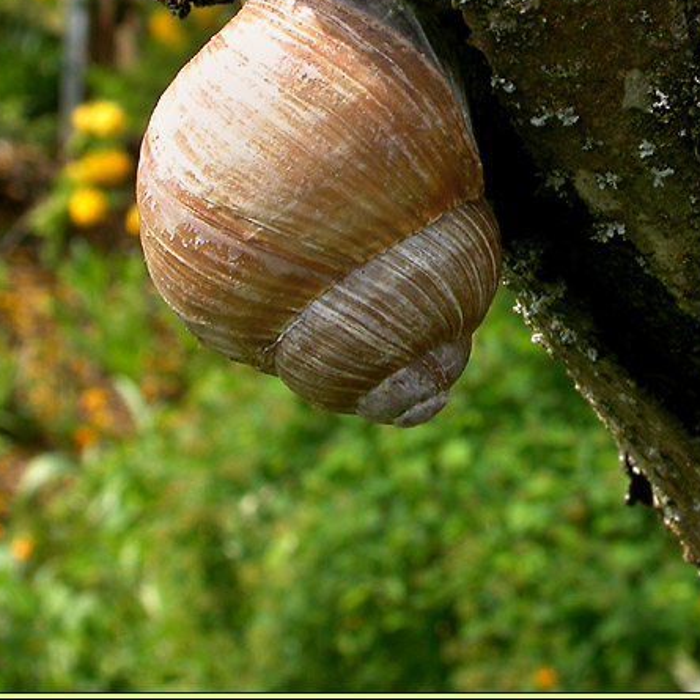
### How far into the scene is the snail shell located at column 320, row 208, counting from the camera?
0.17 m

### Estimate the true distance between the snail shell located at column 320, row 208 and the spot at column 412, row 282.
0.01 m

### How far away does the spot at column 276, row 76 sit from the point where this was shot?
0.17 m

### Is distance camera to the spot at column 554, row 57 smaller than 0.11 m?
no

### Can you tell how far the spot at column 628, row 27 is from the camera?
0.16 m

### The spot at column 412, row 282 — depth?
0.17 m

